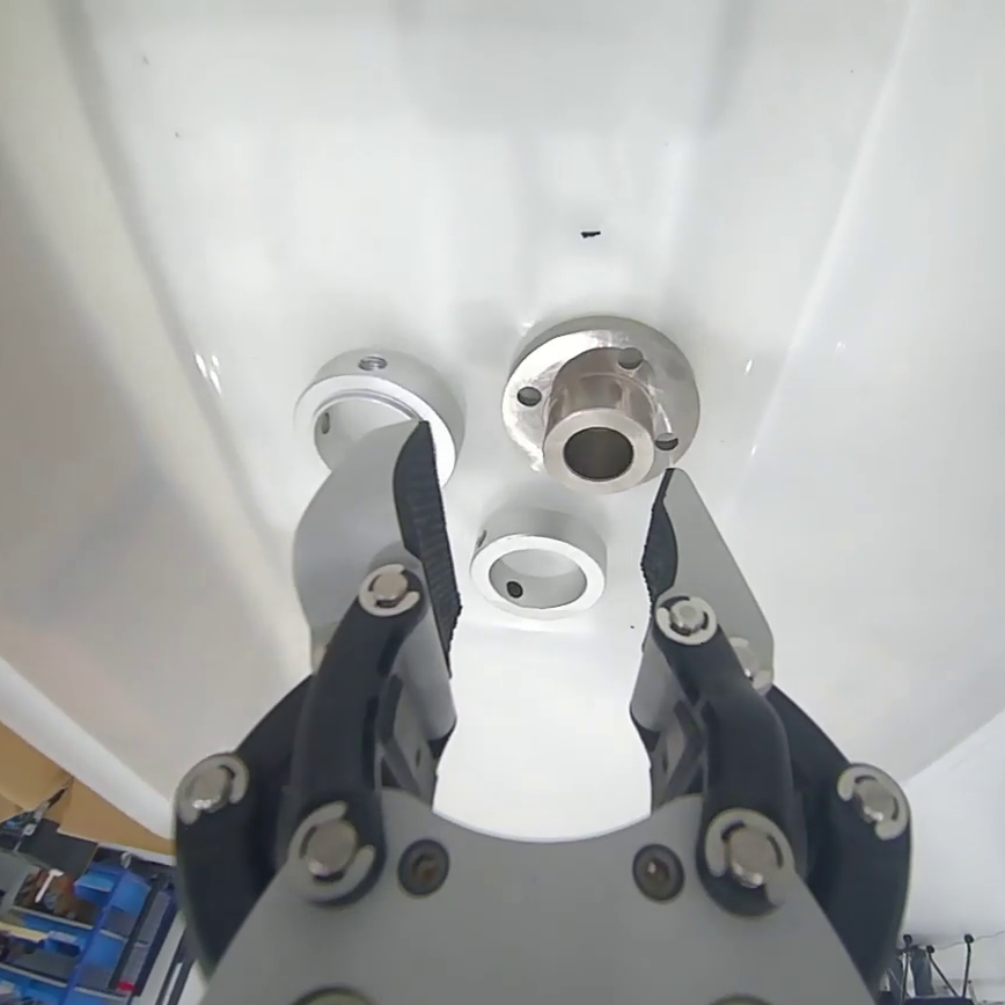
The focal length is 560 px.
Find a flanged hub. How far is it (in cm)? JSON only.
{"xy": [600, 410], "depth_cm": 13.8}
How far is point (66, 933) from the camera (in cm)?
384.0
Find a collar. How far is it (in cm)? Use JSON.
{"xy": [376, 410], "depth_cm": 17.0}
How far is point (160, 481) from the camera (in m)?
0.198
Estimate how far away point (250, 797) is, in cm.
6.8
